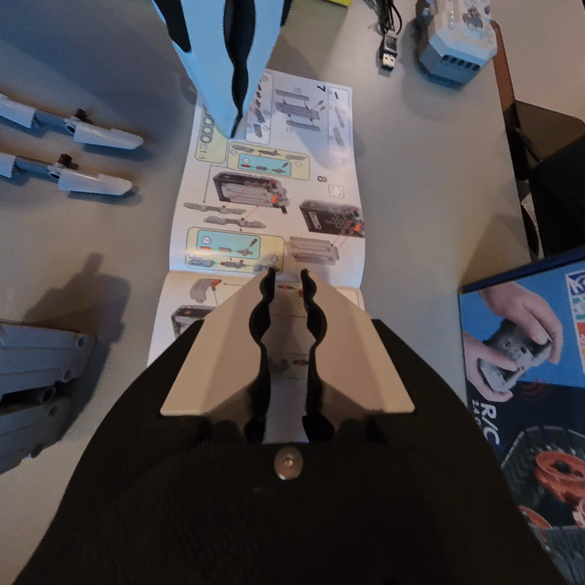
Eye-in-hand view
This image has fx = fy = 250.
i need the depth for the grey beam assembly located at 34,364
Close to 9.8 centimetres.
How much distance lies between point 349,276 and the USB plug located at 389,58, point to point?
Somewhere around 22.2 centimetres.
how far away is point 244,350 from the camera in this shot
Depth: 8.2 centimetres.
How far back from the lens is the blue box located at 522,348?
13.8 centimetres or so.
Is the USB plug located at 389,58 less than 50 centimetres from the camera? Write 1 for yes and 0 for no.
1
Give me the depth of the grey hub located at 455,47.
I'd estimate 21.3 centimetres.
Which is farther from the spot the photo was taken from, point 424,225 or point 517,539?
Looks like point 424,225.
